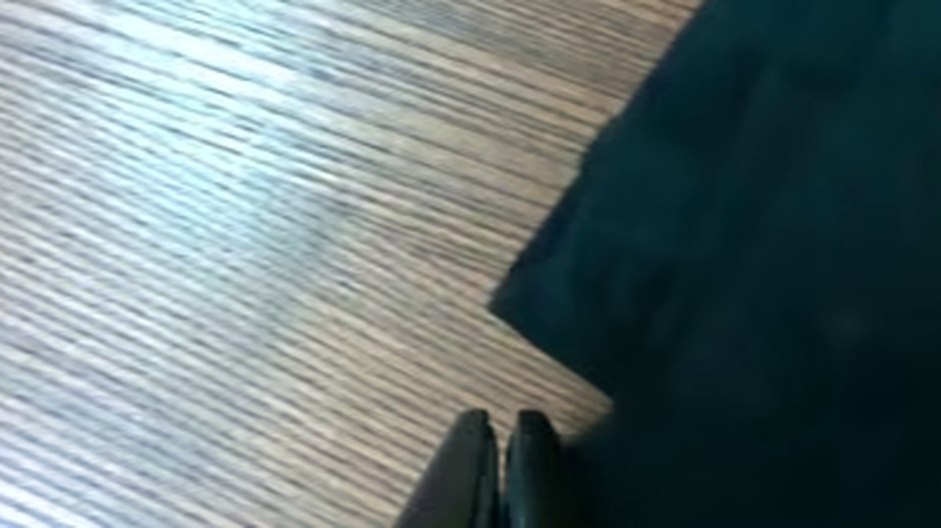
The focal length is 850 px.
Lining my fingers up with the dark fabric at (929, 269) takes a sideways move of 69 millimeters right.
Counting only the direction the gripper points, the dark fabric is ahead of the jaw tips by 44 millimeters.
